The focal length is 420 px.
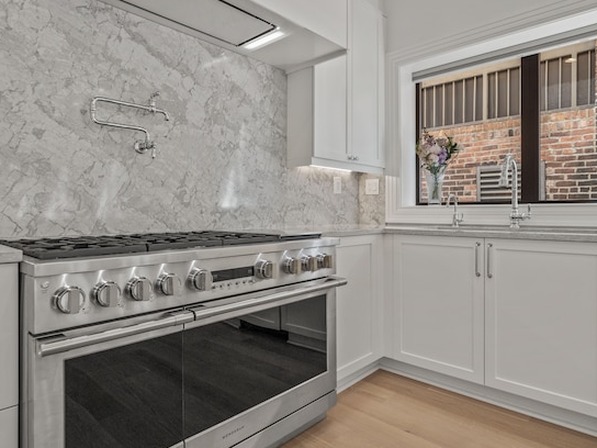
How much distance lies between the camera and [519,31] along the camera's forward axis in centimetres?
246

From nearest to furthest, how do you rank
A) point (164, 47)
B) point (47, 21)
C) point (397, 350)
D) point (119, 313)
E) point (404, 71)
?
point (119, 313), point (47, 21), point (164, 47), point (397, 350), point (404, 71)

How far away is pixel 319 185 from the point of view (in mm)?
2902

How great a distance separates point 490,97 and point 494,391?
78.7 inches

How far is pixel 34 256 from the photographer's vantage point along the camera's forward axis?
1190 mm

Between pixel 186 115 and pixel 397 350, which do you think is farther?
pixel 397 350

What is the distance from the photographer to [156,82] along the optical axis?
2.04 meters

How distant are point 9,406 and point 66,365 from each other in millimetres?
175

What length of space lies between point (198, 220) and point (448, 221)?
1.70 metres

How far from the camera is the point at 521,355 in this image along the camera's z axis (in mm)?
2082

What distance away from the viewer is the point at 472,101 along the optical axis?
10.1 ft

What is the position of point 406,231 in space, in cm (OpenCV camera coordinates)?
(66, 4, 254)

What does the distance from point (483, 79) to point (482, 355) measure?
6.43 feet

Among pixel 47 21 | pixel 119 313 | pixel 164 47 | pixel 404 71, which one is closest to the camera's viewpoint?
pixel 119 313

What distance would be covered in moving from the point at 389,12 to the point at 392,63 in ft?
1.28

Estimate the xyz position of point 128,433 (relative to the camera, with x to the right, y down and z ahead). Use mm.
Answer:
(-518, 641, 1316)

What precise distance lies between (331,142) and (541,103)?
142 centimetres

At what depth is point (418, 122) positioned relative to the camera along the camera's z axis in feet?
10.7

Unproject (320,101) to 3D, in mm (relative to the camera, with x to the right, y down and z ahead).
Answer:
(140, -749, 2553)

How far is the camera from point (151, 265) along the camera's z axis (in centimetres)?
136

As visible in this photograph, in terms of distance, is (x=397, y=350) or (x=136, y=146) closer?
(x=136, y=146)

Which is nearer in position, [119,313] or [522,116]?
[119,313]

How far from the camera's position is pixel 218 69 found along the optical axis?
2.29 meters
